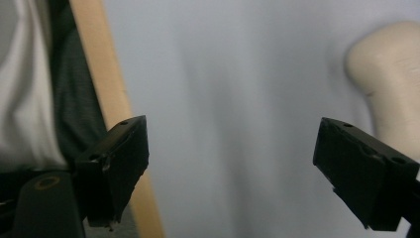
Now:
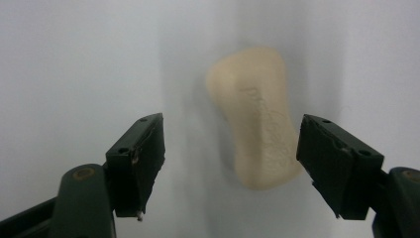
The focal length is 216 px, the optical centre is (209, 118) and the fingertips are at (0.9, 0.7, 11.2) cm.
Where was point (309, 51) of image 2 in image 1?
out of view
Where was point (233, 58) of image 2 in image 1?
[375, 36]
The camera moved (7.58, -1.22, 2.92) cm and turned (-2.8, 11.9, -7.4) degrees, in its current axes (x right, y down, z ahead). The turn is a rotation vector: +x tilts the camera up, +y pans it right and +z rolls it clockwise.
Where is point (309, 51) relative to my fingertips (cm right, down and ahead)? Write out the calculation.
Same point in image 1: out of view, so can't triangulate
Depth ≈ 15.4 cm
Right of the camera = (x - centre x) · depth / focal length = (309 - 209) · 15.4 / 216 = 7.1 cm
Down from the camera = (y - centre y) · depth / focal length = (51 - 118) · 15.4 / 216 = -4.8 cm
Offset = (right, down, depth) - fingertips = (7.1, -4.8, 15.4) - (0.9, 0.7, 11.2) = (6.2, -5.5, 4.2) cm
If I closed now, would that point be between the fingertips? no
